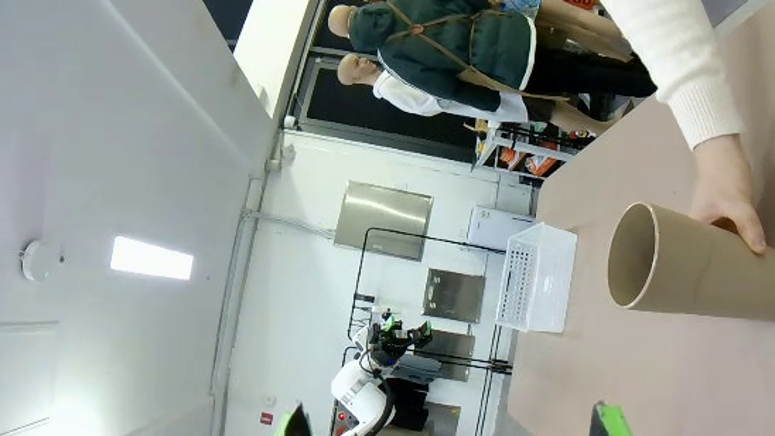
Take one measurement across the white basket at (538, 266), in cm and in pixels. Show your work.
Actual size ~ 20.1 cm
Edge pixels: (529, 330), (544, 223)
Apparent size = sqrt((544 - 529)**2 + (330 - 223)**2) = 108 px
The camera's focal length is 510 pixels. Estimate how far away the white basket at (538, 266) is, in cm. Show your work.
Depth = focal length * actual size / apparent size = 510 * 20.1 / 108 = 94.9 cm
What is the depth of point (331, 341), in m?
4.135
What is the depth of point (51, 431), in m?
1.650
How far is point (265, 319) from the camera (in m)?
4.075
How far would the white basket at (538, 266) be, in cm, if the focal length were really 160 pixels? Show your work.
Depth = focal length * actual size / apparent size = 160 * 20.1 / 108 = 29.8 cm
